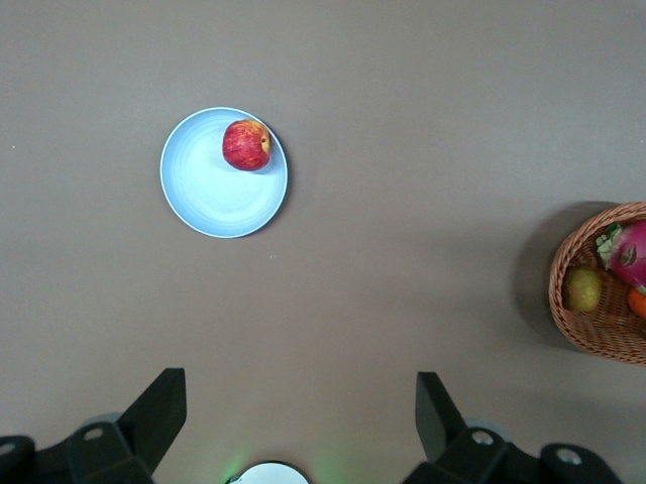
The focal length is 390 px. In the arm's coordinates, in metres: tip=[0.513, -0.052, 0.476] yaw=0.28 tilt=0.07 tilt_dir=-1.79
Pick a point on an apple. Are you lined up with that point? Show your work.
Apple: pixel (245, 141)
Spot straight below the gripper: (329, 240)
Offset right in the image ≈ -0.112 m
Offset up in the image ≈ 0.152 m
Image right, in the arm's axes = (cos(yaw), sin(yaw)) = (cos(0.28), sin(0.28)) = (0.961, 0.276)
Image up, in the arm's axes = (-sin(yaw), cos(yaw)) = (-0.276, 0.961)
Move = offset right * image right + offset up * image up = -0.112 * (0.961, 0.276) + 0.152 * (-0.276, 0.961) = (-0.150, 0.115) m
Target = tip + move = (0.513, -0.052) + (-0.150, 0.115) = (0.363, 0.063) m
Length of the move = sqrt((-0.150)^2 + 0.115^2) = 0.189 m
Lined up (within 0.02 m)? 0.189 >= 0.02, so no
